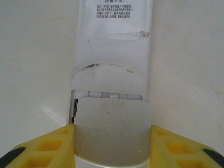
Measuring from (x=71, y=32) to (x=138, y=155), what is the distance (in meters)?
0.107

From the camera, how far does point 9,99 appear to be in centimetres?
12.4

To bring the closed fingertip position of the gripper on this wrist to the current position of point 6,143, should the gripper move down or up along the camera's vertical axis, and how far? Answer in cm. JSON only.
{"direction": "down", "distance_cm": 2.1}

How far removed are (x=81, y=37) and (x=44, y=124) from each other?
0.081 m

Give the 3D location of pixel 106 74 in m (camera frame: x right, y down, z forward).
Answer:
(-0.003, -0.006, 0.093)

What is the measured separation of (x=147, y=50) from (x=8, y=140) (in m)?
0.141

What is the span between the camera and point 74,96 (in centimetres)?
9.5

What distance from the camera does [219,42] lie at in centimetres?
10.3

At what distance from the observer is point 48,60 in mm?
119

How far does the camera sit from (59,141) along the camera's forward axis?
0.072 metres

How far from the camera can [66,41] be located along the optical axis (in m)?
0.118

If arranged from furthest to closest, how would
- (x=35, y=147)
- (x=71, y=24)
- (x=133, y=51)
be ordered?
(x=71, y=24)
(x=133, y=51)
(x=35, y=147)

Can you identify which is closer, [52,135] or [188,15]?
[52,135]

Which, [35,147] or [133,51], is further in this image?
[133,51]

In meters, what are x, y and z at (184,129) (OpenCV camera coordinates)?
(0.056, 0.035, 0.105)

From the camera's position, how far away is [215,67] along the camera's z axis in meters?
0.103

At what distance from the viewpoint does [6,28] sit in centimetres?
12.5

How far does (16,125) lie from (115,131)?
0.316ft

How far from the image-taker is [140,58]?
9.3cm

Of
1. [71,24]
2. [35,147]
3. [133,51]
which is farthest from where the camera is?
[71,24]

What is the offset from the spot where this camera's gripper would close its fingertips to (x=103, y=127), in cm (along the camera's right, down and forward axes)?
(-0.6, -0.7, -1.0)

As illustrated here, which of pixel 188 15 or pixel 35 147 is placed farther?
pixel 188 15

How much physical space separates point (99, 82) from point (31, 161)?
2.16 inches

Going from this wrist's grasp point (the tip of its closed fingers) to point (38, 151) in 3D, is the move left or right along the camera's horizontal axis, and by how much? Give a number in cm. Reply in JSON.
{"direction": "left", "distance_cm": 3.5}

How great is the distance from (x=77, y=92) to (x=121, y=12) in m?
0.064

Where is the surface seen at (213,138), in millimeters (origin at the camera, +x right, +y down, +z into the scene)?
(77, 41, 102)

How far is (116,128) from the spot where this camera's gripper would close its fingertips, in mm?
13
